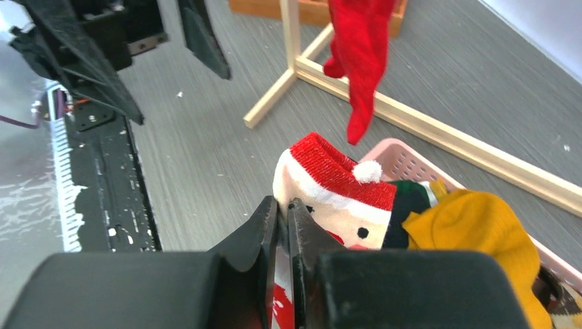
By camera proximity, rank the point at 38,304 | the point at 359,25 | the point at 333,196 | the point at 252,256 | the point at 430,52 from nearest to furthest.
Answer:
the point at 38,304
the point at 252,256
the point at 333,196
the point at 359,25
the point at 430,52

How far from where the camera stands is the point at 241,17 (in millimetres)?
619

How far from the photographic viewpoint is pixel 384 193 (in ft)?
0.501

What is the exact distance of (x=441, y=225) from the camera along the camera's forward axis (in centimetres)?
30.9

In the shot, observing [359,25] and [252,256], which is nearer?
[252,256]

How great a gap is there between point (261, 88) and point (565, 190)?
1.513ft

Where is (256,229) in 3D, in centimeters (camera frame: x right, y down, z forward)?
(-1.0, 2.0, 9.8)

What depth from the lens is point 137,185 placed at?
471mm

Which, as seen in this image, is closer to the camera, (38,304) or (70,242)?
(38,304)

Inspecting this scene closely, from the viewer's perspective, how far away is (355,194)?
0.484ft

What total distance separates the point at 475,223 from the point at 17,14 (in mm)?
660

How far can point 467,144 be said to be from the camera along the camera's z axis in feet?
1.341

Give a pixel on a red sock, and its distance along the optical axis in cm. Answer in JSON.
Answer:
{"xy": [322, 171], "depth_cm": 14.2}

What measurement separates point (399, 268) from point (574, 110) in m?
0.617

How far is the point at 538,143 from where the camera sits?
440 millimetres

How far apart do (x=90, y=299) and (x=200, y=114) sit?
519mm

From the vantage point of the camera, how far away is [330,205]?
144 millimetres

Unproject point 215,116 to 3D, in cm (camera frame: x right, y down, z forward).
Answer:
(-12.5, -9.1, 51.6)
